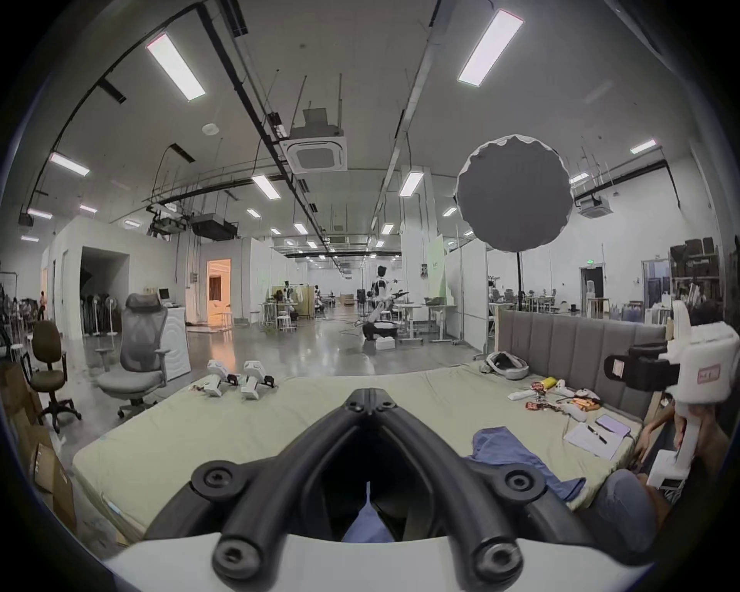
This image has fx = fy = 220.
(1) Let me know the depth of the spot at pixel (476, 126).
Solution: Looks like 4.01m.
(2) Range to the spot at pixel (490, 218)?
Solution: 1.30m from the camera.
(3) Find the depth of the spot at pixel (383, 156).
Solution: I'd estimate 5.84m.
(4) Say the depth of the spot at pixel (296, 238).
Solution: Close to 8.19m.
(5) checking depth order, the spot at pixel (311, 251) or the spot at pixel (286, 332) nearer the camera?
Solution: The spot at pixel (286, 332) is in front.
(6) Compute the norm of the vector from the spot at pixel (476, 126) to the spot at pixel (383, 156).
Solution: roughly 2.92m
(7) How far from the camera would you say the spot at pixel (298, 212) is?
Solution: Its depth is about 7.74m.
